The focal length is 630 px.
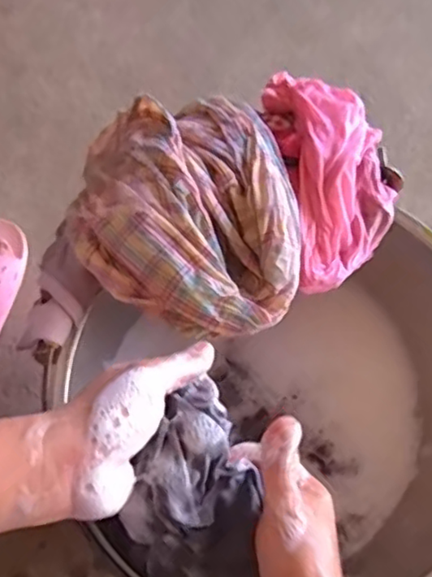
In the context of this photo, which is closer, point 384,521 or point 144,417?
point 144,417

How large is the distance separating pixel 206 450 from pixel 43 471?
94mm

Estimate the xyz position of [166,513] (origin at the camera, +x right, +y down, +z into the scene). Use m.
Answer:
(-0.029, 0.130, 0.354)

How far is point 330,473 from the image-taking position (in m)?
0.55

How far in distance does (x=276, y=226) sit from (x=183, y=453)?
159mm

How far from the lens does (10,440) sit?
300 mm

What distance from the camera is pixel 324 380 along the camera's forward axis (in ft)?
1.87

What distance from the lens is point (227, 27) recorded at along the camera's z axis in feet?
2.91

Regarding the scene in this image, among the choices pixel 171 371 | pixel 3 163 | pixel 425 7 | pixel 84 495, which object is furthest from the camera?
pixel 425 7

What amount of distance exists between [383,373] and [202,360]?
0.25 metres

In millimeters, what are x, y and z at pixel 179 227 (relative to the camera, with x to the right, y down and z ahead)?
(-24, -38, 404)

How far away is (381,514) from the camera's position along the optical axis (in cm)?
53.6

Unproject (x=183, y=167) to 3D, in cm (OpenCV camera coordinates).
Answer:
(-2.2, -7.9, 42.3)

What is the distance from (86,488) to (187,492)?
6.6cm

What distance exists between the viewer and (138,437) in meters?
0.33

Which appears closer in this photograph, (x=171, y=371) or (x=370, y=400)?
(x=171, y=371)

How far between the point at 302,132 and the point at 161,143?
0.10 meters

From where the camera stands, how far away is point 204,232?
410 mm

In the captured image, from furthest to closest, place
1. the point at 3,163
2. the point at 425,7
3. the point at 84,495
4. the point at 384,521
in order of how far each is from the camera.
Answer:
1. the point at 425,7
2. the point at 3,163
3. the point at 384,521
4. the point at 84,495

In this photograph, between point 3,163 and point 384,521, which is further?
point 3,163

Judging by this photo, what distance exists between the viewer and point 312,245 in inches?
18.24

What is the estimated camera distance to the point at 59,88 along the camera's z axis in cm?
84.4

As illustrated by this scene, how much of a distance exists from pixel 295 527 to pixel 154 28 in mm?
727
